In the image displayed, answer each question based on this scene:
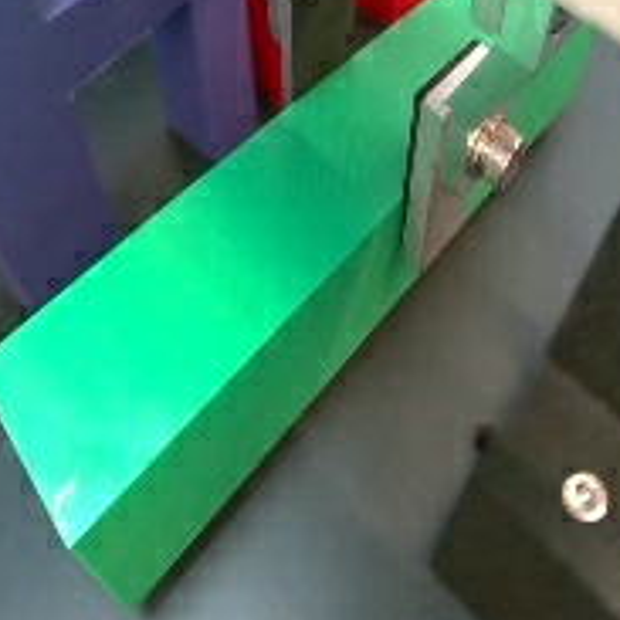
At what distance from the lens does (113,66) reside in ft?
0.731

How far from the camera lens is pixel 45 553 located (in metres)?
0.137

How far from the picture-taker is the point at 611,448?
139 millimetres

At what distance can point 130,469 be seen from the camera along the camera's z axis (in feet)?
0.306

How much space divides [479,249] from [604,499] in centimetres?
7.4

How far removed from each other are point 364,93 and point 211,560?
0.098 meters

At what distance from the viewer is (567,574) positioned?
0.288 ft

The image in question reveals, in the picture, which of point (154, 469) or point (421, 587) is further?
point (421, 587)

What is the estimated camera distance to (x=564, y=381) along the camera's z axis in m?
0.148

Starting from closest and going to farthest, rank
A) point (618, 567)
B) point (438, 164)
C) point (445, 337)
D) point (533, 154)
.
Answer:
point (618, 567)
point (438, 164)
point (445, 337)
point (533, 154)

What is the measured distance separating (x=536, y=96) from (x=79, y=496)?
5.97 inches

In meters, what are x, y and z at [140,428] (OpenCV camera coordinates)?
(-0.030, 0.016, 0.097)

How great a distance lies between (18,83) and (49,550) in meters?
0.085

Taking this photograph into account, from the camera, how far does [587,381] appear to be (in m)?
0.146

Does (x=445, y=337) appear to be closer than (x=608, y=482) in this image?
No

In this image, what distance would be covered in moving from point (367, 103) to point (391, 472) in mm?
74

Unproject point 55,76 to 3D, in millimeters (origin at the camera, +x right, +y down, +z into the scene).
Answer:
(-61, -42, 128)

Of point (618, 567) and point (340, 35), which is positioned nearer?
point (618, 567)

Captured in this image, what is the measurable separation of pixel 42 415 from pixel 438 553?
87 millimetres

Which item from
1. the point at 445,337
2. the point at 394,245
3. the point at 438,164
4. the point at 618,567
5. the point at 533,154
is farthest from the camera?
the point at 533,154

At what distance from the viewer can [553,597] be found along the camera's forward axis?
95mm

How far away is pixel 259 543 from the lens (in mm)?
137

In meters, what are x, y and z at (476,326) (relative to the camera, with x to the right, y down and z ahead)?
(0.052, 0.004, 0.165)
